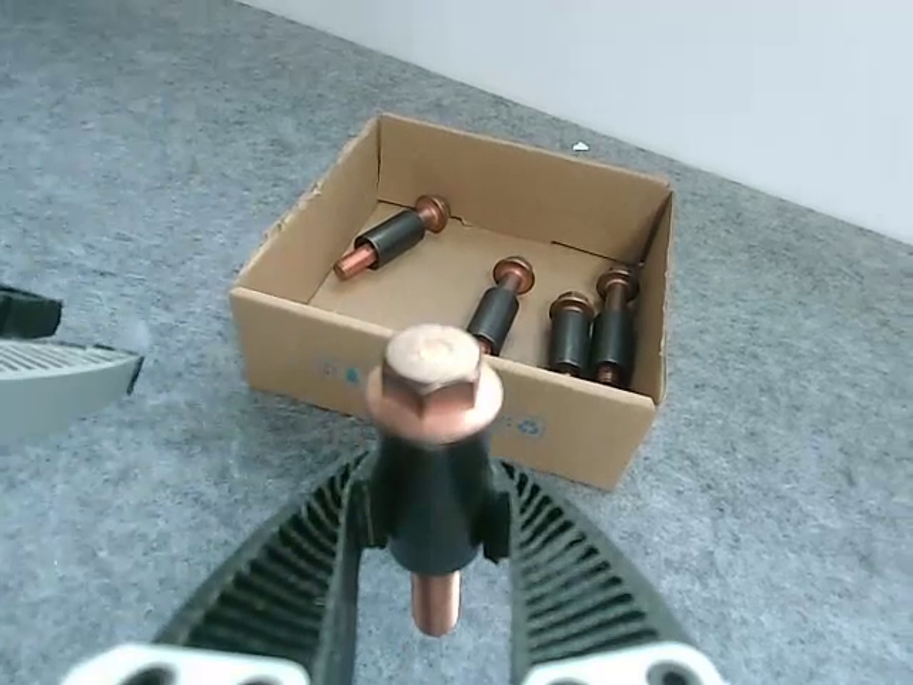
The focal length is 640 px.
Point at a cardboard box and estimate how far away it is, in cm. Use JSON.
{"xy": [315, 331], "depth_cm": 22.4}
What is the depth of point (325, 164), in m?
0.388
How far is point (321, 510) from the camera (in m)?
0.101
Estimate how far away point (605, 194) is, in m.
0.323
